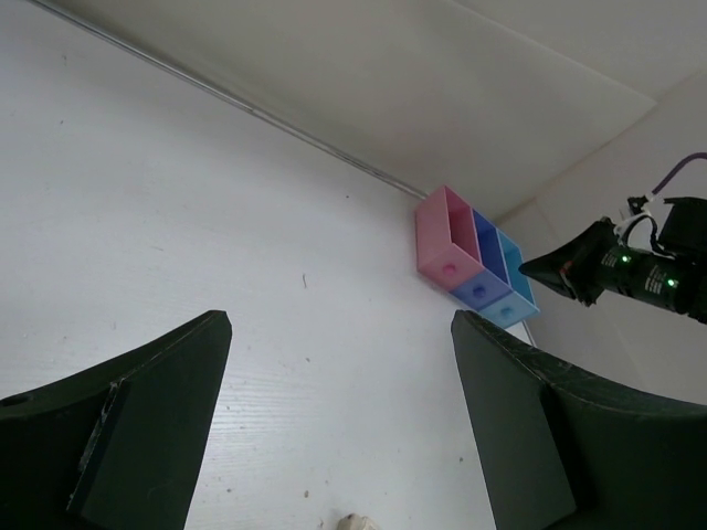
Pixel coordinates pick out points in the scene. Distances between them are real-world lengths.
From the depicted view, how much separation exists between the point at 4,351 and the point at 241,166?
325 mm

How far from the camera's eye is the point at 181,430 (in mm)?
105

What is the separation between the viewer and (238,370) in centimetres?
37.6

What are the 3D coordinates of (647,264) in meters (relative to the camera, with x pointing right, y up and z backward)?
(0.323, 0.008, -0.475)

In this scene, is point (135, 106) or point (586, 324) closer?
point (135, 106)

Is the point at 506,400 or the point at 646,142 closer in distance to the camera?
the point at 506,400

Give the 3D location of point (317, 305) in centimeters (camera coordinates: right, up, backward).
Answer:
(-4.4, -3.8, -48.7)

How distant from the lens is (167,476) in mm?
97

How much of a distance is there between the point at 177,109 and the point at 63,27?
133 millimetres

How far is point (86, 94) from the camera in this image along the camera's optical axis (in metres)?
0.428

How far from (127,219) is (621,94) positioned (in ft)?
2.642

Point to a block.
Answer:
(359, 520)

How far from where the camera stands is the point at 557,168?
89.4 cm

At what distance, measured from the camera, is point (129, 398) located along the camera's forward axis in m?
0.079

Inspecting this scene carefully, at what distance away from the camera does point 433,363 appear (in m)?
0.576

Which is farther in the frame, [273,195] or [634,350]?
[634,350]

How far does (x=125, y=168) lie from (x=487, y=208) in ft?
2.518

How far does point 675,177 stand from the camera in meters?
0.754
